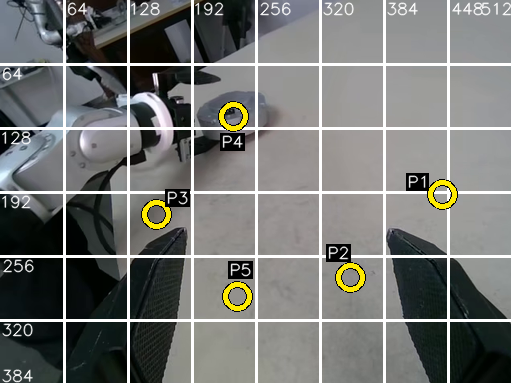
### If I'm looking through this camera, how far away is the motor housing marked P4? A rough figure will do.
37 cm from the camera.

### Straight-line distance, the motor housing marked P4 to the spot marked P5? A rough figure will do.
Looks like 22 cm.

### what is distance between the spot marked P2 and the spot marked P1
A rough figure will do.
Roughly 10 cm in a straight line.

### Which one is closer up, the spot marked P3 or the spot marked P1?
the spot marked P1

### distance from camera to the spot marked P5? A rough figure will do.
Roughly 23 cm from the viewpoint.

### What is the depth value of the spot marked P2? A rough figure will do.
It's roughly 21 cm from the lens.

